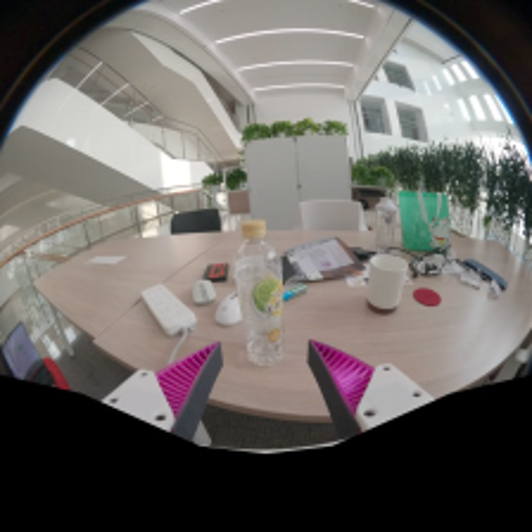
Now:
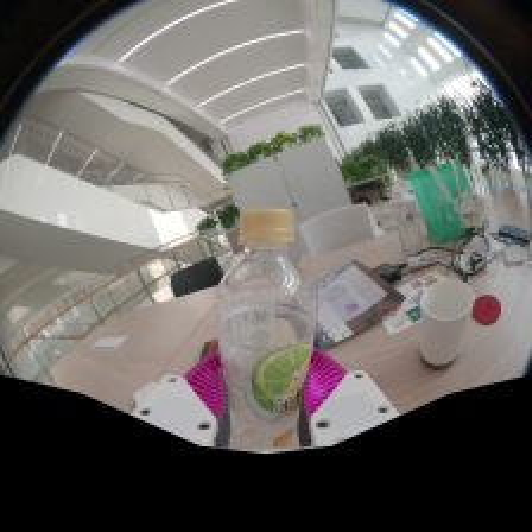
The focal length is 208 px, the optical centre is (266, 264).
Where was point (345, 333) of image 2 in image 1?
[317, 277]
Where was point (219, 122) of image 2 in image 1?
[251, 89]
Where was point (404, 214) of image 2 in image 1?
[384, 218]
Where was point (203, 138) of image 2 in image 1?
[230, 100]
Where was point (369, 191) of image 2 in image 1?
[370, 197]
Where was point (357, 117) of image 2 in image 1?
[385, 128]
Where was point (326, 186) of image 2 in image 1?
[333, 179]
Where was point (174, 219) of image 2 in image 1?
[181, 168]
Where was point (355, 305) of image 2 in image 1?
[328, 263]
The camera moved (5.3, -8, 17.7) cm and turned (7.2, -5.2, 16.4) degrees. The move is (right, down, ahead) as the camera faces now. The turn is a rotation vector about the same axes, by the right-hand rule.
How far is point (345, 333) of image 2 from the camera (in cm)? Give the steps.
Same point in image 1: (317, 277)
Lens distortion: too large to triangulate
Depth by eye ≈ 37.1 cm
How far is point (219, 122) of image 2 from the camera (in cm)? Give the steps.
Same point in image 1: (251, 89)
Lens distortion: too large to triangulate
Depth by eye ≈ 645.5 cm
